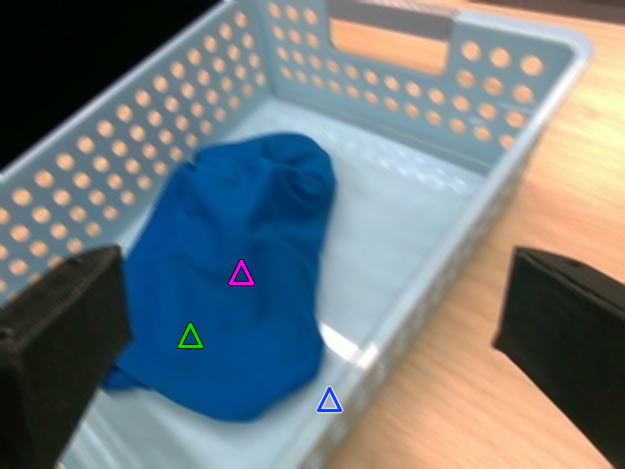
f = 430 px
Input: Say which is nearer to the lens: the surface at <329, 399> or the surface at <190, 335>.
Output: the surface at <329, 399>
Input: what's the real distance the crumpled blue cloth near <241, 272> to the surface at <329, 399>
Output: 88 millimeters
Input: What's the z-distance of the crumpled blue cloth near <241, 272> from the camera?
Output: 196 millimeters
